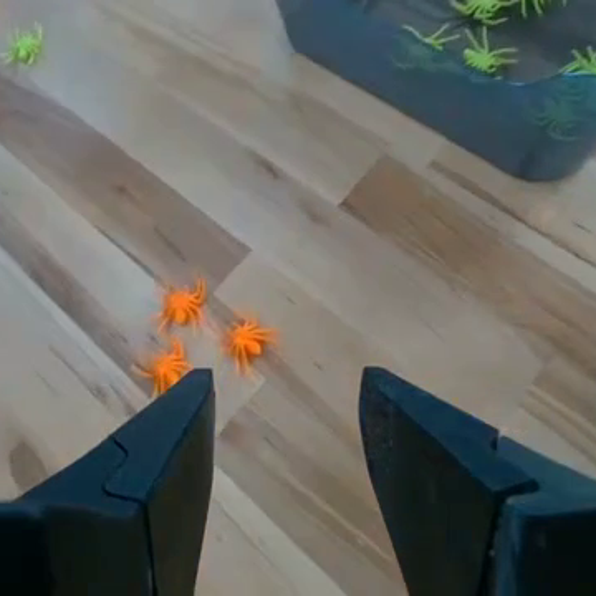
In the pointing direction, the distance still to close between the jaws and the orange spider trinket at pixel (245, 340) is 5.4 inches.
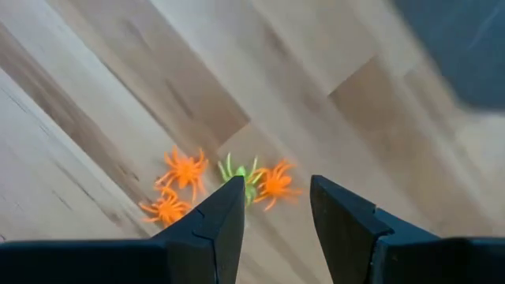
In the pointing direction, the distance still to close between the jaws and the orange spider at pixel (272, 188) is 1.8 inches.
